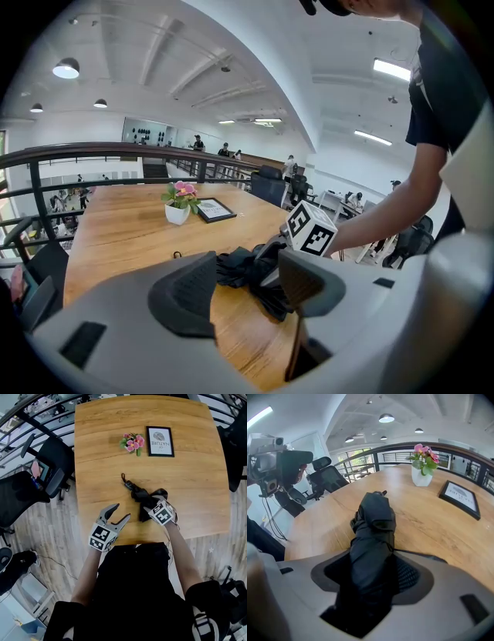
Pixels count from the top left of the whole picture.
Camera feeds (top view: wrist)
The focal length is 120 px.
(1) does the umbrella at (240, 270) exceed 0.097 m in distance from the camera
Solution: Yes.
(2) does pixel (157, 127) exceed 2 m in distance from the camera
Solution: Yes.
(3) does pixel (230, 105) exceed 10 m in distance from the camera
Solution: No.
